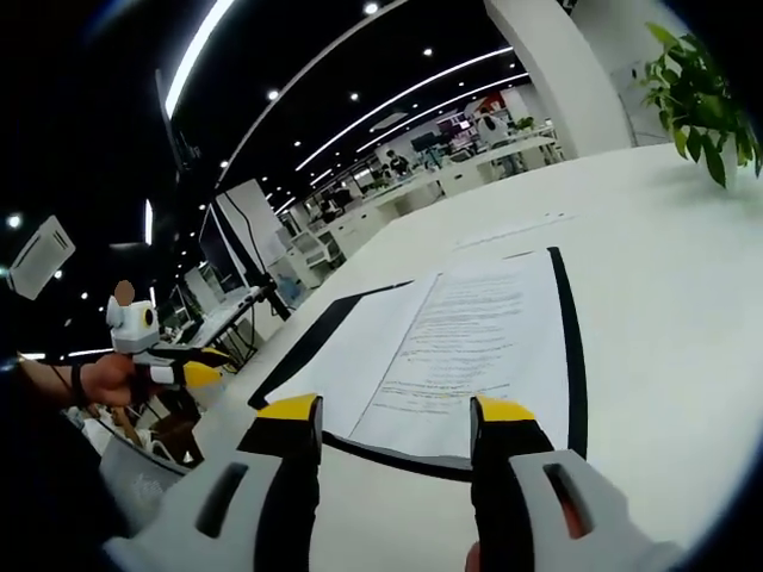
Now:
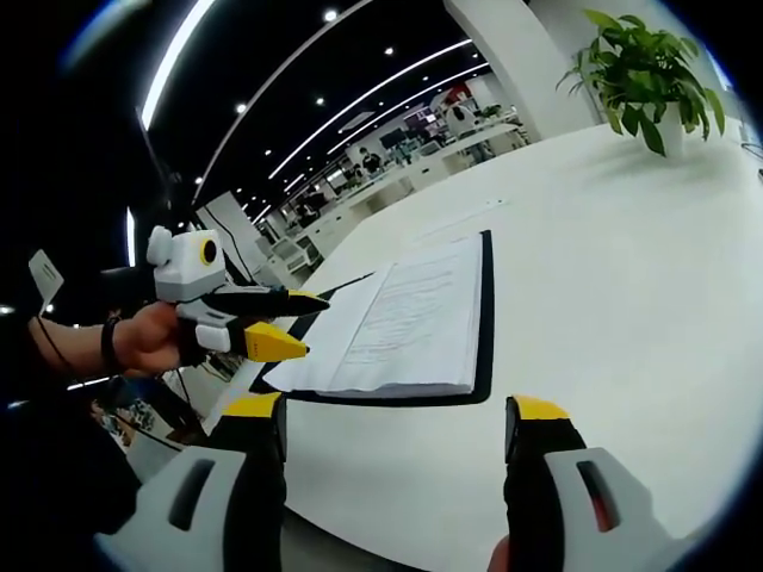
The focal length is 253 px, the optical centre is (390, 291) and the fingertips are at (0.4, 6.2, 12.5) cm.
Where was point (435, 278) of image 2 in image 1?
[500, 298]
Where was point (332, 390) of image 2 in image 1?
[359, 437]
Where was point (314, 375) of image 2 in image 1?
[333, 408]
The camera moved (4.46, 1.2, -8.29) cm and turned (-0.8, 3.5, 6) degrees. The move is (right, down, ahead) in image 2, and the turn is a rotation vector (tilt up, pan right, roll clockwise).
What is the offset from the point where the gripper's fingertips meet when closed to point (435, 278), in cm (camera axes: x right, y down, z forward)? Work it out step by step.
Match in image 1: (500, 298)
Lens distortion: too large to triangulate
Depth ≈ 37.0 cm
Right of the camera = (x - centre x) * depth / focal length = (435 - 390) * 37.0 / 253 = 6.6 cm
Down from the camera = (y - centre y) * depth / focal length = (278 - 291) * 37.0 / 253 = -1.9 cm
Offset = (right, down, depth) - fingertips = (6.6, -1.9, 37.0) - (0.4, 6.2, 12.5) = (6.2, -8.1, 24.5) cm
Would the fingertips close on that exact spot? no
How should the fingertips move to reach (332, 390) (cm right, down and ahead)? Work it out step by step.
Match in image 1: (359, 437)
Lens distortion: too large to triangulate
Depth ≈ 29.0 cm
Right of the camera ≈ -7.3 cm
Down from the camera ≈ 12.2 cm
Offset = (right, down, depth) - fingertips = (-7.3, 12.2, 29.0) - (0.4, 6.2, 12.5) = (-7.7, 6.0, 16.5) cm
Would the fingertips close on that exact spot? no
